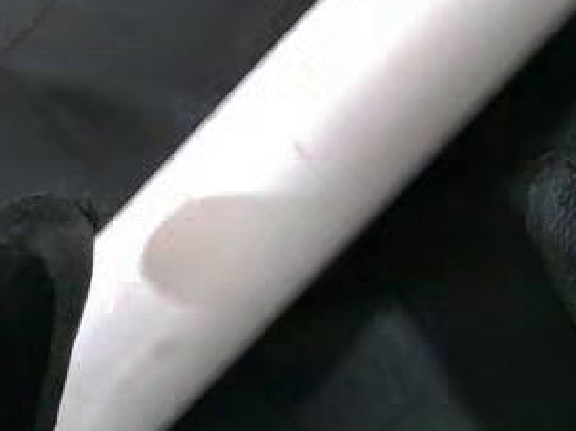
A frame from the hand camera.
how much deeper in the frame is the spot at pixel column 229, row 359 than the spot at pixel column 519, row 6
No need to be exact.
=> Something like 0.02 meters.
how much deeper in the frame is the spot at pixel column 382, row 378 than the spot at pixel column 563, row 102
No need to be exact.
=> Something like 0.02 meters.
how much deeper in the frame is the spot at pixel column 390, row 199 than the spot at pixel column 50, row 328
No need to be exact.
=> Something like 0.03 meters.
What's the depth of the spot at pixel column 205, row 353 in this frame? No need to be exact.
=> About 0.14 meters from the camera.
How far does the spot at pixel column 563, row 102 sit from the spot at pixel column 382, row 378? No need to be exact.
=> Close to 0.06 meters.
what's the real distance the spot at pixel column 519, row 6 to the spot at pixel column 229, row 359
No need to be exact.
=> About 0.08 meters, straight-line.
